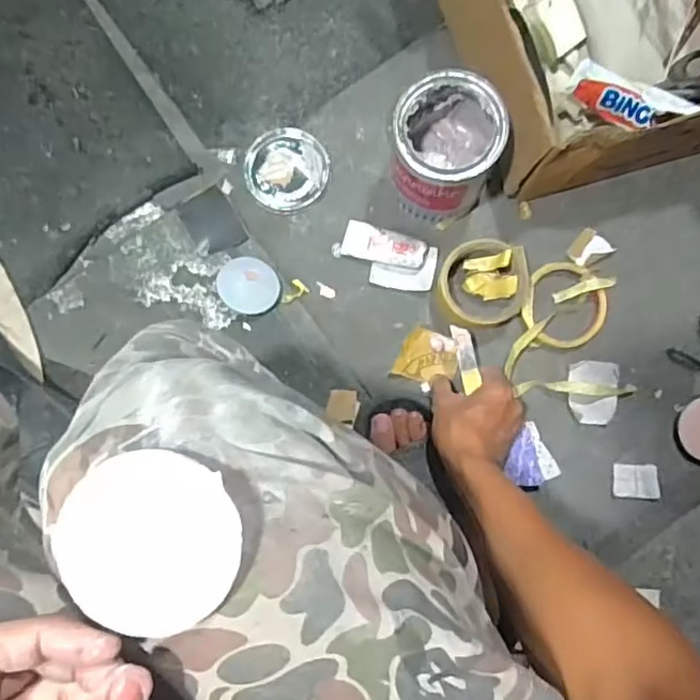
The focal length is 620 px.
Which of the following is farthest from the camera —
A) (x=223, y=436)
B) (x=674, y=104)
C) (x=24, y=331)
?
(x=24, y=331)

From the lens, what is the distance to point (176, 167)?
2.242 ft

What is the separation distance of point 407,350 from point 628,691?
0.389 m

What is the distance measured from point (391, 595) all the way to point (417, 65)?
614 millimetres

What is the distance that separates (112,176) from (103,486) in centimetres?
54.2

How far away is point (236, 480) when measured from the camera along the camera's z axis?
0.243m

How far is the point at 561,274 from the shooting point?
0.677 meters

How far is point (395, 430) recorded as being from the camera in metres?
0.633

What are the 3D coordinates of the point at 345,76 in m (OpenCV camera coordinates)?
(-0.005, -0.312, 0.705)

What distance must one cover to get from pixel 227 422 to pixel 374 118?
0.536 metres

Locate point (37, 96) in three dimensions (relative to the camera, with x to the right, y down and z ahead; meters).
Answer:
(-0.352, -0.285, 0.697)

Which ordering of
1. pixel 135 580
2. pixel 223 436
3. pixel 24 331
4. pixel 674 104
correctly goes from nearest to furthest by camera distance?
pixel 135 580 → pixel 223 436 → pixel 674 104 → pixel 24 331

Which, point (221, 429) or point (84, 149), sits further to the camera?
point (84, 149)

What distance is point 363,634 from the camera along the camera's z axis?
0.253 meters

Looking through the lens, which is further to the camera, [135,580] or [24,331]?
[24,331]

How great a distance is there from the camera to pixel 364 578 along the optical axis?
0.264m

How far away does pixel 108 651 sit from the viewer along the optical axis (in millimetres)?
223

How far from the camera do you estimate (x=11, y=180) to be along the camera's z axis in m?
0.692

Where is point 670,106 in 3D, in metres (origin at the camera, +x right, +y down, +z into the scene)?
(0.312, -0.237, 0.601)

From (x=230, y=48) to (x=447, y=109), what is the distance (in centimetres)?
26.5

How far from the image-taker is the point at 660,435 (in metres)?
0.657

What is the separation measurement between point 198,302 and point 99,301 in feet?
0.366
